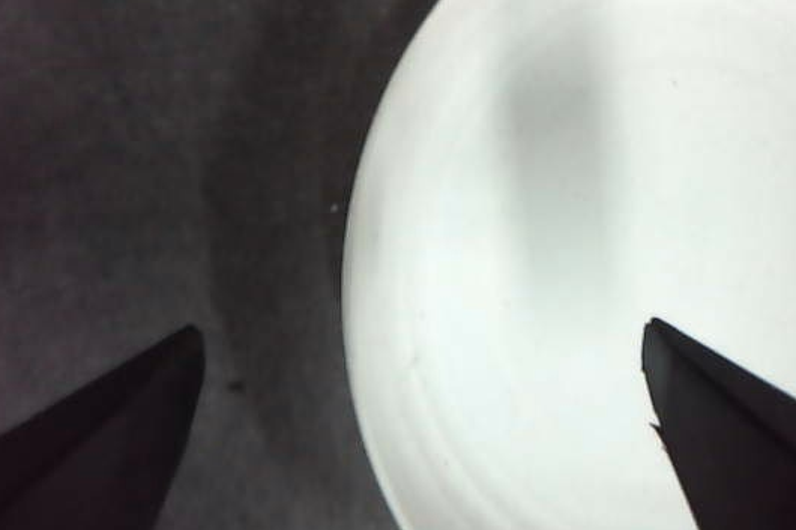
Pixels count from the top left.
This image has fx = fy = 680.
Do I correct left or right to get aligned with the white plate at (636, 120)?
Right
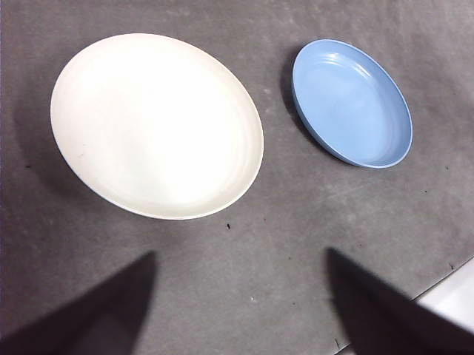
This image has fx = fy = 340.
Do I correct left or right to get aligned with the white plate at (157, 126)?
Left
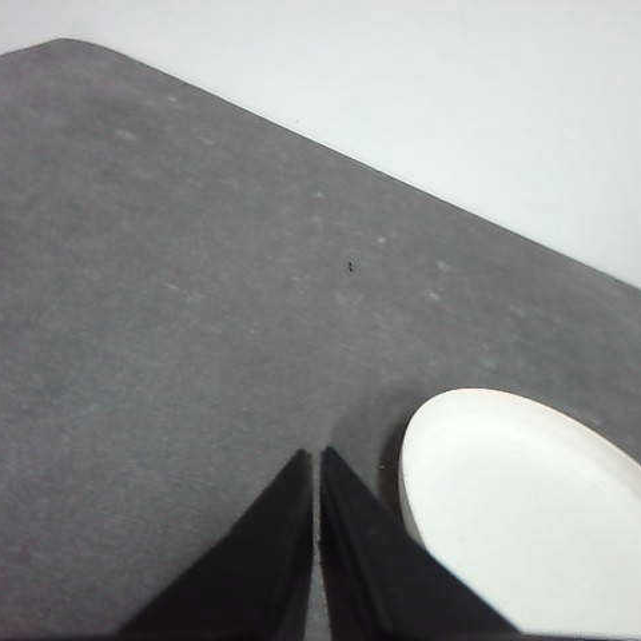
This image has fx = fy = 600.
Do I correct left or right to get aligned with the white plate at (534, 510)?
Right
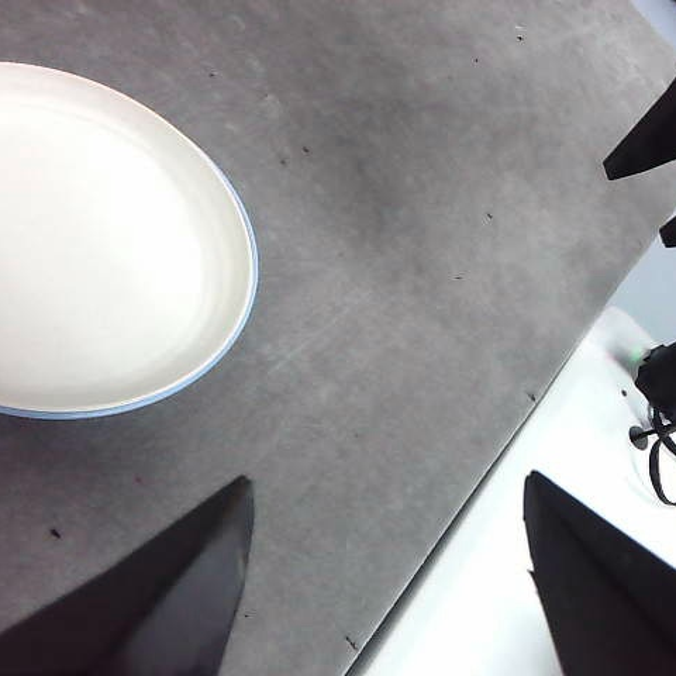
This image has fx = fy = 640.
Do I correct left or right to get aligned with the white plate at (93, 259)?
Left
